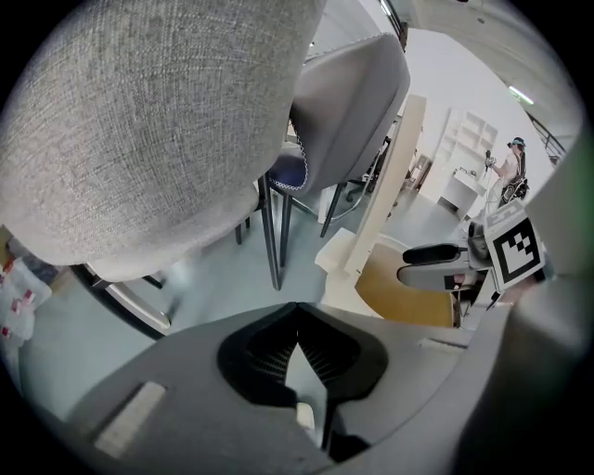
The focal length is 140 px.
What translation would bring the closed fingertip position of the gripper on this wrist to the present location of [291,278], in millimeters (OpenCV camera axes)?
(-20, 149, 517)

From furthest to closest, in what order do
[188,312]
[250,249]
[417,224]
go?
1. [417,224]
2. [250,249]
3. [188,312]

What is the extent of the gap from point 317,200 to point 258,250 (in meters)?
0.728

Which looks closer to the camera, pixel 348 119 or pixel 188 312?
pixel 348 119

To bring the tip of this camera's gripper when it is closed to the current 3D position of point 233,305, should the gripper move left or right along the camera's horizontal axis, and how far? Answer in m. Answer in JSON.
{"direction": "left", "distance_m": 0.252}

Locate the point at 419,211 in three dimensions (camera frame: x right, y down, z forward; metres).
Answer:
(1.557, -0.283, 1.393)

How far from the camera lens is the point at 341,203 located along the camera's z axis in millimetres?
1216

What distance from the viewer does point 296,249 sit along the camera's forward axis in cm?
76.1

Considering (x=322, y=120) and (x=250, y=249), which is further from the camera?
(x=250, y=249)

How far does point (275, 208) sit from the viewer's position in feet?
3.391

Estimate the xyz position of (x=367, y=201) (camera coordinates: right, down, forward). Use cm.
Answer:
(74.1, -33.8, 132.4)

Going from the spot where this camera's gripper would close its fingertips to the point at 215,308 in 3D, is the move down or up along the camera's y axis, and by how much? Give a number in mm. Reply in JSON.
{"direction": "down", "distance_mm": 240}

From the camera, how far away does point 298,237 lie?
0.827 meters

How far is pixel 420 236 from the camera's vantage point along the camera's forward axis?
3.323ft

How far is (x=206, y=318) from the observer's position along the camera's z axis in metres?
0.441

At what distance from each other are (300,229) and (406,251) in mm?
701

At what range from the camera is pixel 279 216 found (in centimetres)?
95.3

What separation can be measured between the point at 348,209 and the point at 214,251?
1.050 metres

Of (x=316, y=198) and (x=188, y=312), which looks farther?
(x=316, y=198)

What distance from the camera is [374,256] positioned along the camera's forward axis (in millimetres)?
280

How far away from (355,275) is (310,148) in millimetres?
245

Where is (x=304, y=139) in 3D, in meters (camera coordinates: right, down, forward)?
(0.020, -0.183, 0.239)

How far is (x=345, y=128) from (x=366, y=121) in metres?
0.076

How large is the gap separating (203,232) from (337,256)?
0.743 feet

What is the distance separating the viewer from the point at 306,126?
0.726 ft

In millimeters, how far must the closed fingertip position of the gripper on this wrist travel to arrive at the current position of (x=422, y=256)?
227

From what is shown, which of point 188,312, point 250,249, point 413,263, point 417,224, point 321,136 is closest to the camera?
point 413,263
